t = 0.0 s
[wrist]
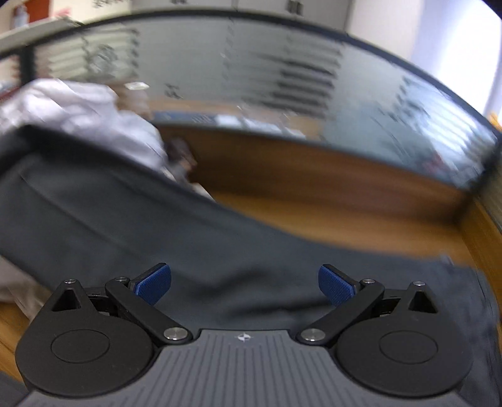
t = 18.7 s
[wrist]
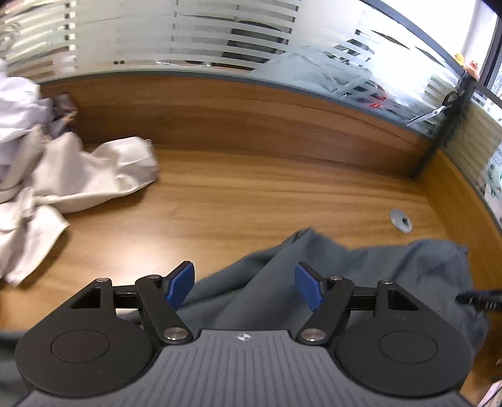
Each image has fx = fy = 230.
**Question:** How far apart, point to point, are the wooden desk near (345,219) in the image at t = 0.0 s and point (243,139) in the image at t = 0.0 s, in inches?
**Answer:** The distance of the wooden desk near (345,219) in the image at t = 0.0 s from point (243,139) in the image at t = 0.0 s is about 10.4 in.

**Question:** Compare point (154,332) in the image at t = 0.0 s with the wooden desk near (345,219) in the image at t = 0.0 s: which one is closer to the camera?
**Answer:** When point (154,332) in the image at t = 0.0 s and the wooden desk near (345,219) in the image at t = 0.0 s are compared by distance to the camera, the closer is point (154,332) in the image at t = 0.0 s.

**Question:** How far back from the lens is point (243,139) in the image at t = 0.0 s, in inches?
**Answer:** The distance between the lens and point (243,139) in the image at t = 0.0 s is 16.0 in.

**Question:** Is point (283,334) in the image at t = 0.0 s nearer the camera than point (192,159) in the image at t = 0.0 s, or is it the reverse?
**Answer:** Between point (283,334) in the image at t = 0.0 s and point (192,159) in the image at t = 0.0 s, the one that comes first in depth is point (283,334) in the image at t = 0.0 s.

